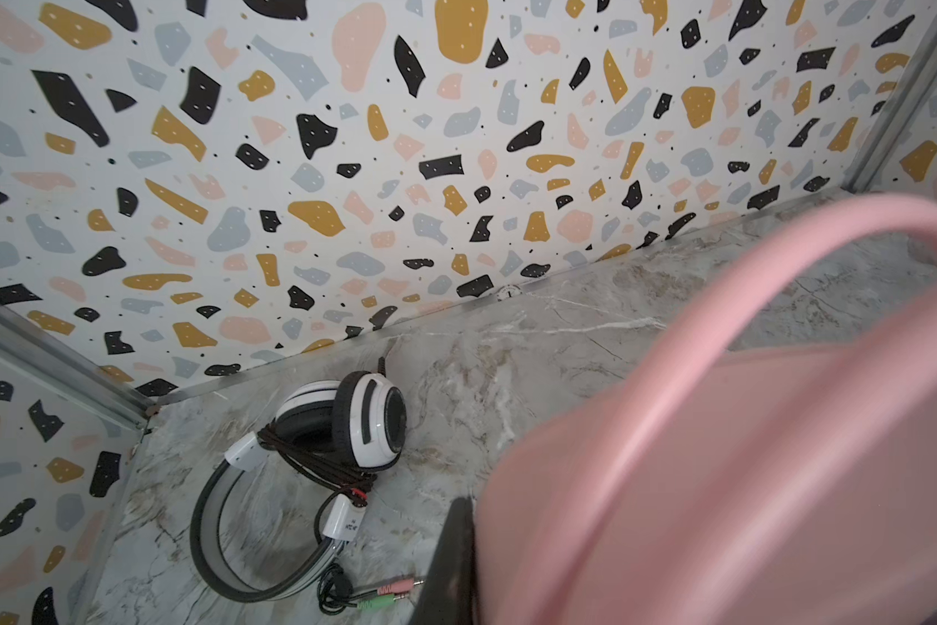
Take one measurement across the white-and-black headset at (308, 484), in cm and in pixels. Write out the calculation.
Actual size ≈ 15.1 cm
Edge pixels: (250, 432), (358, 528)
Size in pixels = √((358 - 250)² + (528 - 432)²) = 144 px
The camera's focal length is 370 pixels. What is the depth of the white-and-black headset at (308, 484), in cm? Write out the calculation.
Depth = focal length × actual size / size in pixels = 370 × 15.1 / 144 = 38.8 cm
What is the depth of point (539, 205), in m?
0.53
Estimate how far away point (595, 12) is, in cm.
38.8
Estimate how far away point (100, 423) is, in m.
0.51
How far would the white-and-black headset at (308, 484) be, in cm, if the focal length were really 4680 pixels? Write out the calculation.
Depth = focal length × actual size / size in pixels = 4680 × 15.1 / 144 = 490.8 cm
